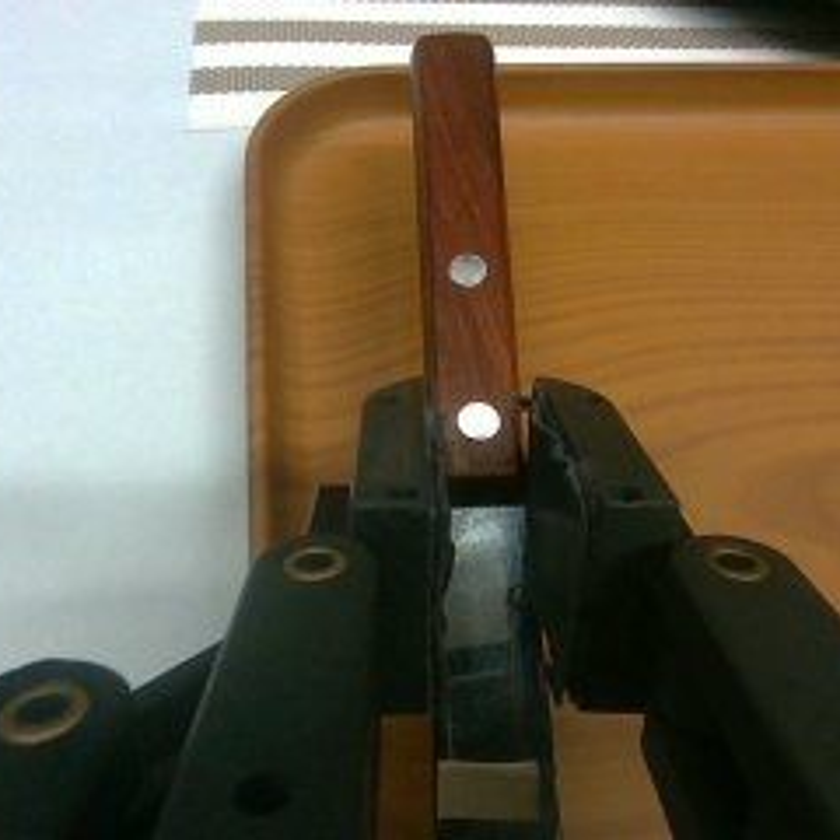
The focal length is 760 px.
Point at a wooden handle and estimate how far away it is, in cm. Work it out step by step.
Pixel: (456, 120)
Opposite edges: (422, 261), (509, 256)
Span in the image = sqrt((509 - 422)^2 + (261 - 256)^2) = 87 px
Real span: about 1.2 cm
Depth = focal length * real span / span in the image = 760 * 1.2 / 87 = 10.5 cm
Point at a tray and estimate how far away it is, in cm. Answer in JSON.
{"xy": [834, 243], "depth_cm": 17.9}
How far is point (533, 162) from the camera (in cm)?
18.6
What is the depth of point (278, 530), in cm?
12.6
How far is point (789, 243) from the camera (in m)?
0.178
